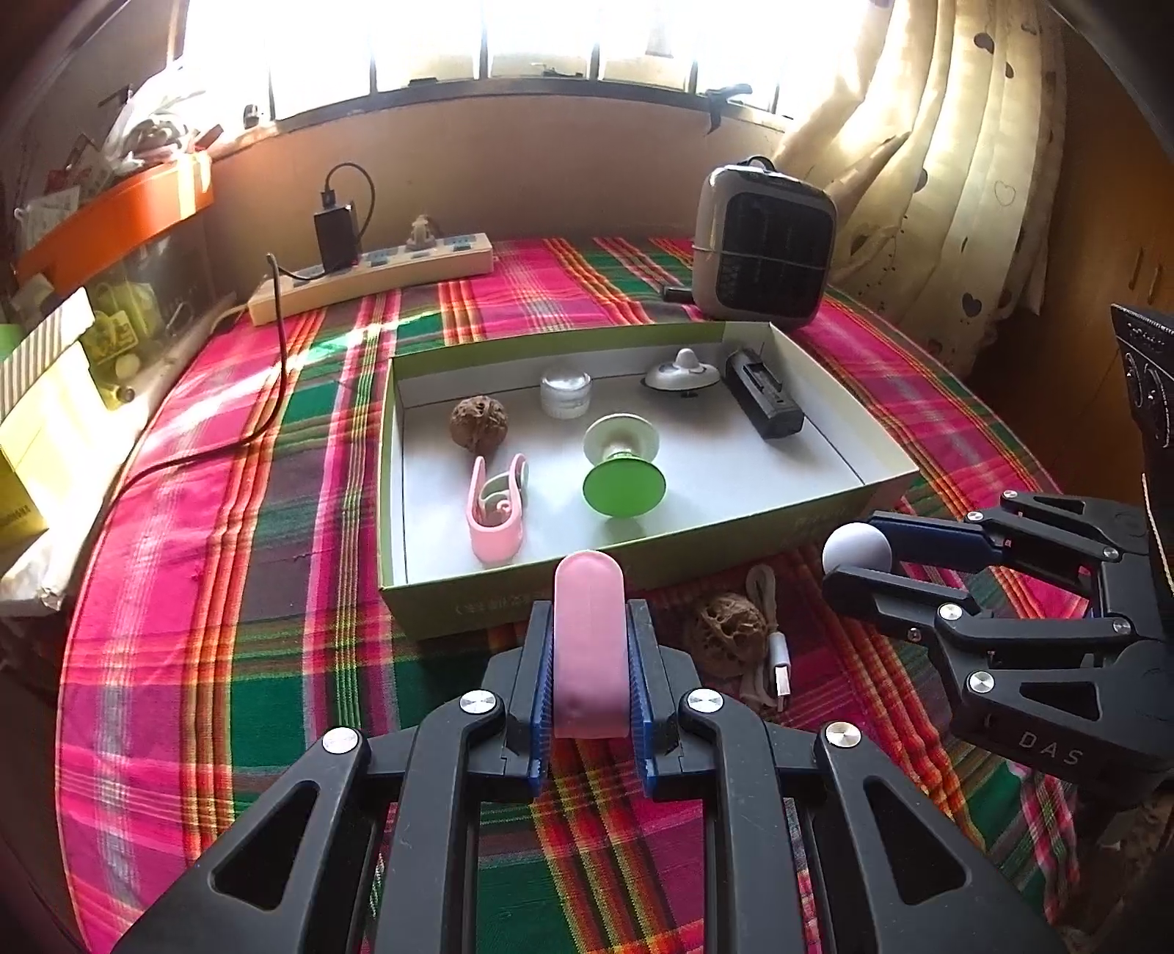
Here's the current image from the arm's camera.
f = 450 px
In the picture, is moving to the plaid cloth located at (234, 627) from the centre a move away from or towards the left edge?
towards

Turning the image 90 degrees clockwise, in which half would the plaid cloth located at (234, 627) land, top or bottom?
top

